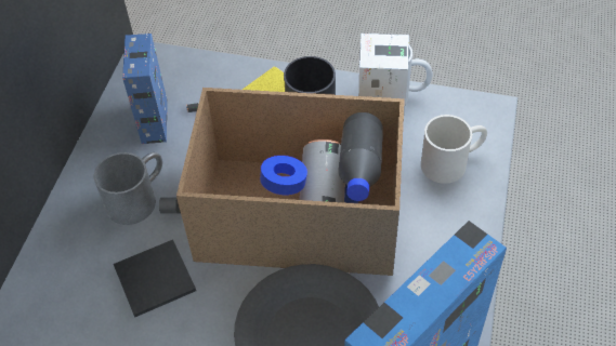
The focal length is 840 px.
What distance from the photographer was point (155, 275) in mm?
1248

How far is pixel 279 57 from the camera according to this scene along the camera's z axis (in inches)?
97.00

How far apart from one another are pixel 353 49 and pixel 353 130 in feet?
4.276

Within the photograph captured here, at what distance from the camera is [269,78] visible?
4.769ft

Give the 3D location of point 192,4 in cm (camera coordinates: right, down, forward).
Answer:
(-36.0, -52.3, 261.5)

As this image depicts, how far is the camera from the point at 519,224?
6.846ft

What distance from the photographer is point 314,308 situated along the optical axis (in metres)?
1.212

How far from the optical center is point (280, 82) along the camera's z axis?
1447mm

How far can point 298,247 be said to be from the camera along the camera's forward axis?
1.208 meters

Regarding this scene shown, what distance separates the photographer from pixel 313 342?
118.0 cm

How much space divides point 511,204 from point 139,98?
113.5 cm

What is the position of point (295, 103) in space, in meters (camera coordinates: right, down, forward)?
(-0.019, -0.104, 1.253)

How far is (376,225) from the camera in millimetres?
1144

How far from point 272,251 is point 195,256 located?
0.121 m

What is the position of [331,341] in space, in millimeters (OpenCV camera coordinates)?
(33, 236, 1180)
